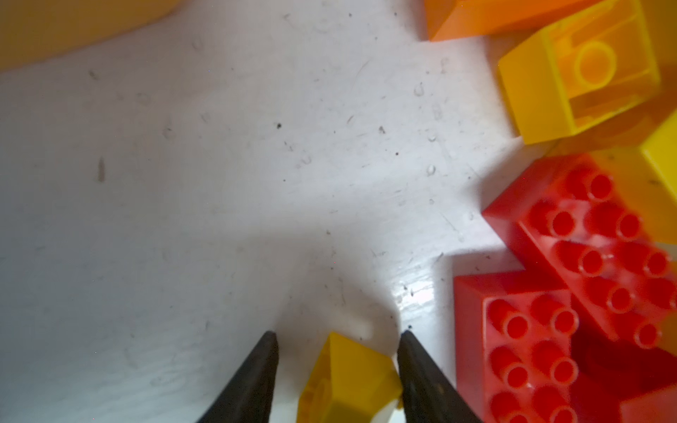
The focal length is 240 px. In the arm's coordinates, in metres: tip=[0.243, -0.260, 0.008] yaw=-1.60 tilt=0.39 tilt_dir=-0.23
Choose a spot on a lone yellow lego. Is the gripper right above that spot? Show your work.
Lone yellow lego: at (351, 373)
Where the gripper would land: (337, 341)
Offset right in the image ≈ 0.003 m
Offset up in the image ≈ -0.003 m
Image right, in the arm's axes = (cos(yaw), sin(yaw)) = (cos(-1.60), sin(-1.60)) = (-0.029, -1.000)
Image up, in the arm's axes = (-sin(yaw), cos(yaw)) = (1.000, -0.029)
Move = offset right × image right + offset up × image up = 0.003 × (-0.029, -1.000) + (-0.003) × (1.000, -0.029) = (-0.003, -0.003) m
Target = tip + move = (0.243, -0.260) + (-0.003, -0.003) = (0.240, -0.263) m
Distance to move = √((-0.003)² + (-0.003)²) = 0.004 m
Lined up (within 0.02 m)? 0.004 < 0.02, so yes
